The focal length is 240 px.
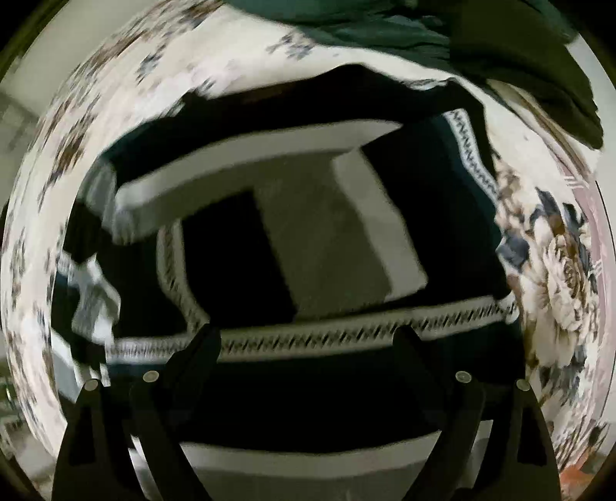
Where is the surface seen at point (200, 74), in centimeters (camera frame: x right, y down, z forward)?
(-15.0, -27.1, 24.1)

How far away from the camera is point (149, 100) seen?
25.9 cm

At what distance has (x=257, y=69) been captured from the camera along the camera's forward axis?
8.96 inches

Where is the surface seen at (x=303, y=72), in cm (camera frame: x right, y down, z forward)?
(0.0, -22.7, 22.0)

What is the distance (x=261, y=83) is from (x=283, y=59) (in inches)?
2.32

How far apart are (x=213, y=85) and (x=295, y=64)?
10.9 centimetres

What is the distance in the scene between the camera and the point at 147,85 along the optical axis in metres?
0.268

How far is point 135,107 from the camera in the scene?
0.266 meters

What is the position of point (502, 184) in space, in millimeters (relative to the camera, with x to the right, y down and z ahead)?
(211, -83, 177)

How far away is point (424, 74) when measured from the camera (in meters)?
0.207

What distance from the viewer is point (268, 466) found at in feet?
0.403

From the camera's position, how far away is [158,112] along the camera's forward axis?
0.247 meters

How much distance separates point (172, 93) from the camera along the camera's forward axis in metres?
0.246

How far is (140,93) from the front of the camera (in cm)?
26.9

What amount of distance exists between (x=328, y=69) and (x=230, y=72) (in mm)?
130

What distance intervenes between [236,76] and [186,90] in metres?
0.079

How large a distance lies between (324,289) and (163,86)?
398 mm
